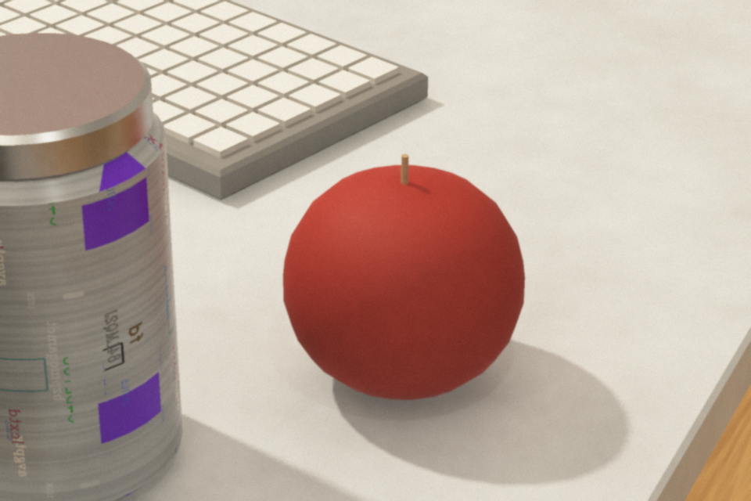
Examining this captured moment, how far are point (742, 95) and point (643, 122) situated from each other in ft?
0.18

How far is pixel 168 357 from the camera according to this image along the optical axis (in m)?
0.64

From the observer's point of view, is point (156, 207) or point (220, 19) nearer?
point (156, 207)

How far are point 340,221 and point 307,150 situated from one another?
0.19 m

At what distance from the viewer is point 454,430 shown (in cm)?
68.5

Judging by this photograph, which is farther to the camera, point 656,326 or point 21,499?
point 656,326

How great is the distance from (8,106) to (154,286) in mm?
73

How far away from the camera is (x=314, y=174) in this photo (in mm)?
846

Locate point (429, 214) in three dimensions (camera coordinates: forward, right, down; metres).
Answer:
(0.663, 0.018, -0.012)

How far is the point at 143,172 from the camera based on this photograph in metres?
0.60

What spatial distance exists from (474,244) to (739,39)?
349mm

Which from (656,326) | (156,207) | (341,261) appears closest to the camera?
(156,207)

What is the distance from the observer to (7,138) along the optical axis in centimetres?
57.4

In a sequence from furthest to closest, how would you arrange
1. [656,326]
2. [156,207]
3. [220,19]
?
[220,19] > [656,326] > [156,207]

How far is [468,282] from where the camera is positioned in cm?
65.9

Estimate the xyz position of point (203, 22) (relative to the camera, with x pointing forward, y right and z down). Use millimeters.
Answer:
(941, -81, -107)

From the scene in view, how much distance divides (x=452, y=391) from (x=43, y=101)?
192 mm

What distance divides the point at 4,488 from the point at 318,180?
25.1cm

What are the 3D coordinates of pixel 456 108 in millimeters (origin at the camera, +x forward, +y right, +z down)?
(901, 36, -64)

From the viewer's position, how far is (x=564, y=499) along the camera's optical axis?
0.65 meters

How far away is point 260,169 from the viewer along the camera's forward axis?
2.742 ft

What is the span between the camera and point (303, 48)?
915 mm
